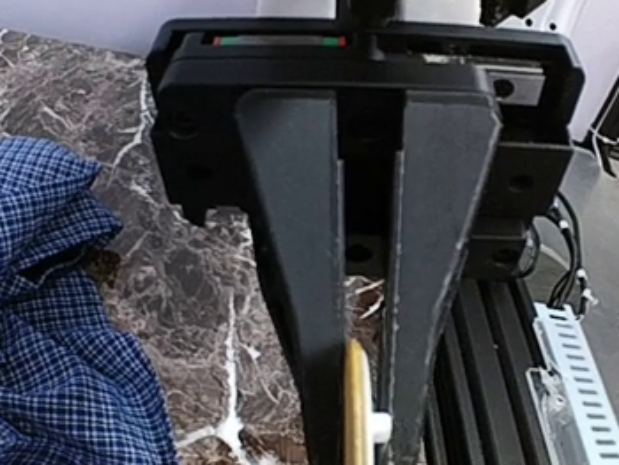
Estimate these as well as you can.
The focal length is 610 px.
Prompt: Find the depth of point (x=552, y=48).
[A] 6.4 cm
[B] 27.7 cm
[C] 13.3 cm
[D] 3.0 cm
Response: C

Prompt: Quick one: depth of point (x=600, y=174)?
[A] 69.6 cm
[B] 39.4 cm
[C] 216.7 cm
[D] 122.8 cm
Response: A

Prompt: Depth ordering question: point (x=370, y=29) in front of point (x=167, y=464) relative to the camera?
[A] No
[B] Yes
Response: B

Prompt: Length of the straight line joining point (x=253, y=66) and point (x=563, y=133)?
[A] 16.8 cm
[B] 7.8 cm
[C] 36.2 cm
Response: B

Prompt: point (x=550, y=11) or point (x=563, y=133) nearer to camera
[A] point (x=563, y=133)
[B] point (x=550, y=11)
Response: A

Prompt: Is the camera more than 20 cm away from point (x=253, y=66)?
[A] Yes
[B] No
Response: B

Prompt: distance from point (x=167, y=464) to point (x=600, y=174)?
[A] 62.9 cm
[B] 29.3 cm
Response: A

